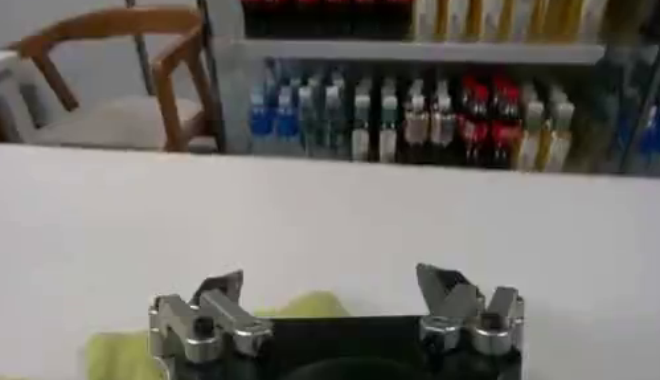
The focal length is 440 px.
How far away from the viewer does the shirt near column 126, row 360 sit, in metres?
0.245 m

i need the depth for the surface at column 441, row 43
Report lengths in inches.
40.6 in

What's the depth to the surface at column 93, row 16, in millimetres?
1413 mm

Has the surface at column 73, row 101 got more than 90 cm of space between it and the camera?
yes

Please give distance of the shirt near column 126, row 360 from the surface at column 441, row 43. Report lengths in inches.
38.5 in

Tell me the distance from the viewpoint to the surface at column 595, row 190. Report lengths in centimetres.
37.4 cm

